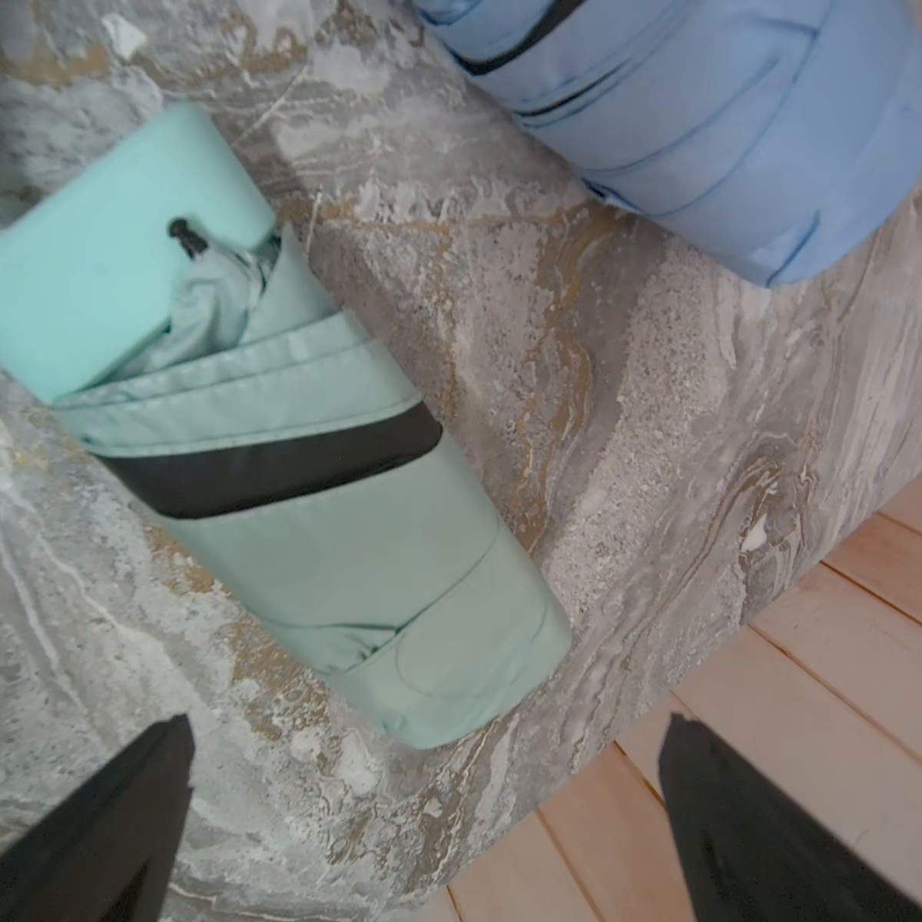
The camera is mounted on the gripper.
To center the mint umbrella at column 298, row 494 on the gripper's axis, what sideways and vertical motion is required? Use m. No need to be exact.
left 0.03 and up 0.04
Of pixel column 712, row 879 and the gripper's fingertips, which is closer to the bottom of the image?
pixel column 712, row 879
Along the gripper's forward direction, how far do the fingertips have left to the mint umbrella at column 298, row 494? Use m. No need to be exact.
0.03
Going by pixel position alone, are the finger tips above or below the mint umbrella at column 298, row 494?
below
